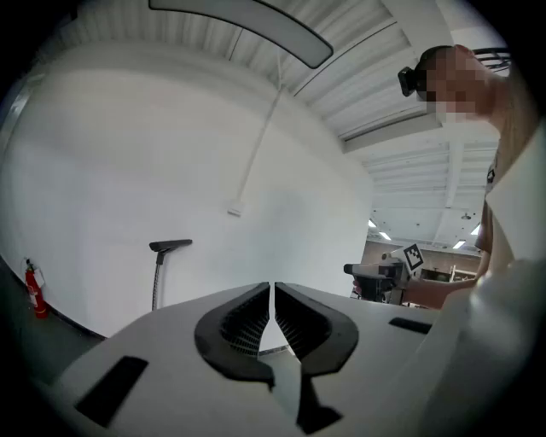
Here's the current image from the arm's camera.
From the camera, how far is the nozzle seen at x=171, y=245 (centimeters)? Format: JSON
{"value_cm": 51.1}
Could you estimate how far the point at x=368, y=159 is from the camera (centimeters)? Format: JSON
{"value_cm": 151.1}
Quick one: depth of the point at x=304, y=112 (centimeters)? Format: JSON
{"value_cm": 110.0}
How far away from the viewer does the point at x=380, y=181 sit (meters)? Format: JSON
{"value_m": 1.806}
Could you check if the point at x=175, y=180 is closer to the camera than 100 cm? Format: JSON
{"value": true}
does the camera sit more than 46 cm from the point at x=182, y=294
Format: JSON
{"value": true}
